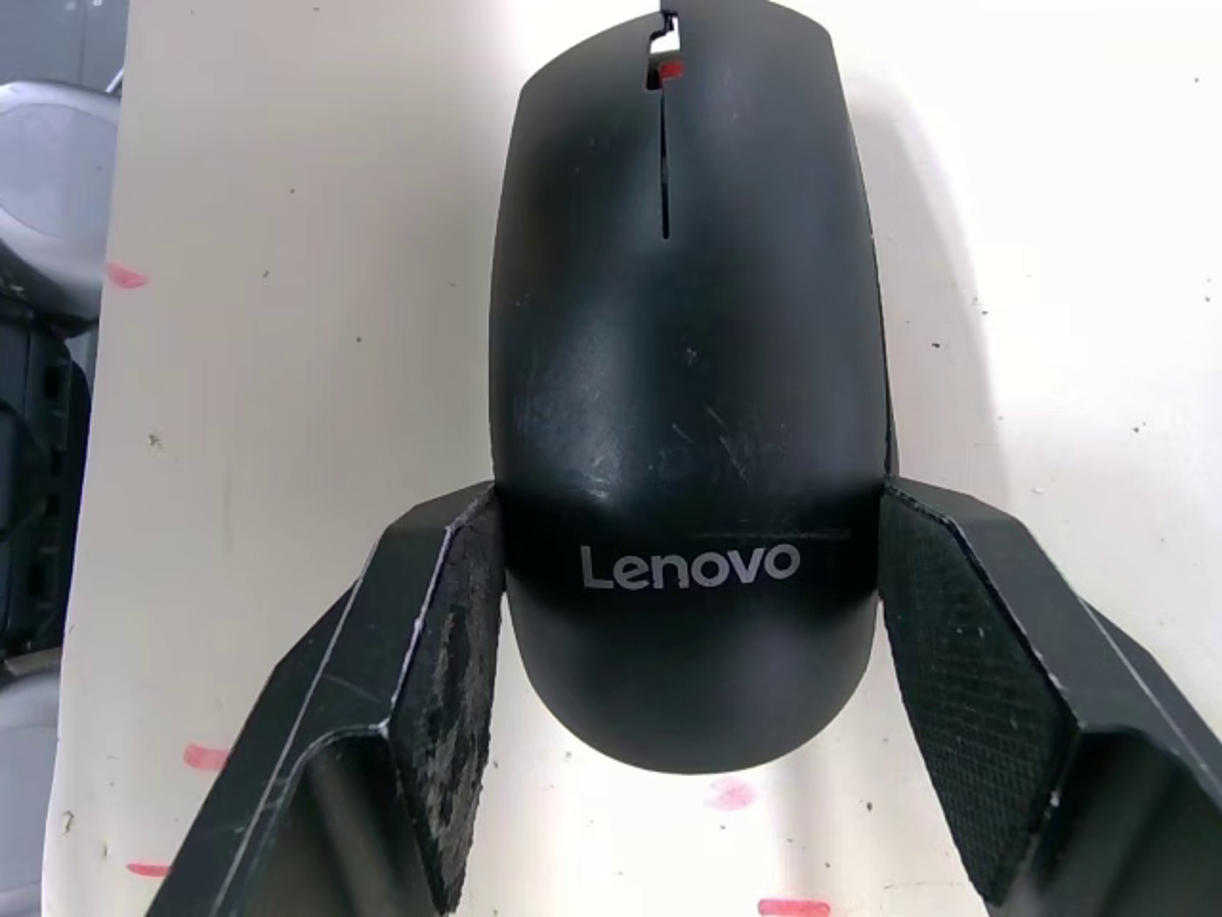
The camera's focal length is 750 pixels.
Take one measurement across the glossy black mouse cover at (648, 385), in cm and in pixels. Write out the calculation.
Actual span: about 5.2 cm
Edge pixels: (491, 385), (884, 385)
Span in the image = 884 - 491 = 393 px
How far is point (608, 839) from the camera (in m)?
0.12
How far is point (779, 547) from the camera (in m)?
0.09
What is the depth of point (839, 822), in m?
0.12
